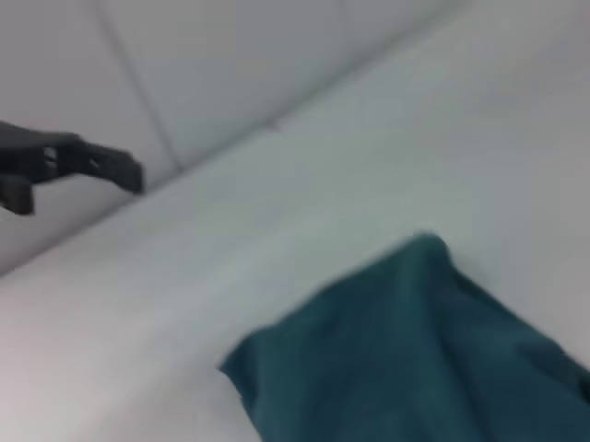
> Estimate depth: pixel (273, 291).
59.7 centimetres.
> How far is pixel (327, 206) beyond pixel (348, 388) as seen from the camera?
23.0 centimetres.
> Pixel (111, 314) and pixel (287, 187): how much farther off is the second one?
10.9 centimetres.
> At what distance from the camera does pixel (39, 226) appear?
85.5 centimetres.
